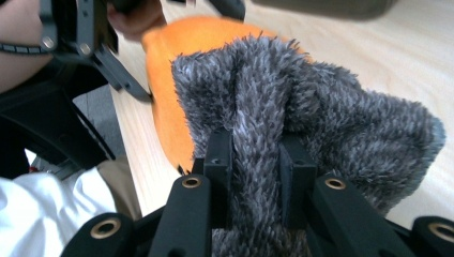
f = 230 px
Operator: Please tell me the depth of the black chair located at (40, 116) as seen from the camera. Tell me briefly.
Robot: The camera is 15.3in from the black chair located at (40, 116).
